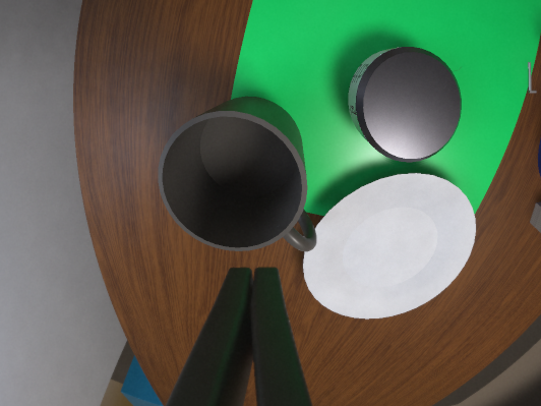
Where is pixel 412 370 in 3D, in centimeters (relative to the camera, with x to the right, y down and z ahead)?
(28.1, 33.9, 39.8)

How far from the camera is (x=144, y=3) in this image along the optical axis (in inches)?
6.16

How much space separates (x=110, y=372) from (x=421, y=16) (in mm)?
1168

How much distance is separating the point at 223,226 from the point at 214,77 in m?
0.115

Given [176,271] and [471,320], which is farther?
[471,320]

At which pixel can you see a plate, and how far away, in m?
(391, 246), 0.245 m

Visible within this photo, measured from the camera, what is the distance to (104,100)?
19.8cm

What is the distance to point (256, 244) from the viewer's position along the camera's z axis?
164 millimetres

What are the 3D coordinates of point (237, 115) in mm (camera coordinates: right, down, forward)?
(-17, -44, 126)

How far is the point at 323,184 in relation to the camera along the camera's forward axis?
22.3cm

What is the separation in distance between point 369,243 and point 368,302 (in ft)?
0.275

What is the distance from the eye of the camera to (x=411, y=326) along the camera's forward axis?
318 mm

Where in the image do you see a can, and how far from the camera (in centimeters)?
[405, 103], 15.1 centimeters

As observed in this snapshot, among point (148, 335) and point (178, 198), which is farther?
point (148, 335)

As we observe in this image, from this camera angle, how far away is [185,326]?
0.346 meters

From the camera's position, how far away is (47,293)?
416mm

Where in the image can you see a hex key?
(529, 73)

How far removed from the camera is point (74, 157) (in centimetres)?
47.8

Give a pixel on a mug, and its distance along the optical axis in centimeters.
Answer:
[238, 177], 22.2 centimeters

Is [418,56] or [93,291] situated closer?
[418,56]
